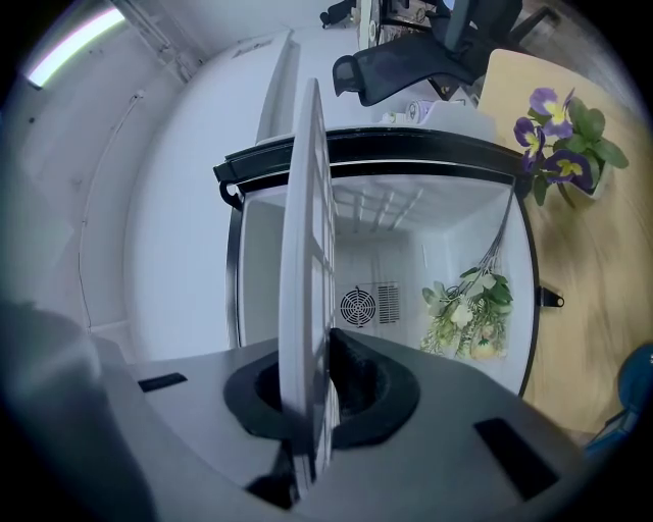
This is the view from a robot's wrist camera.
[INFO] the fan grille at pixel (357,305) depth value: 36.2 cm
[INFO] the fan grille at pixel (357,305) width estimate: 8.4 cm
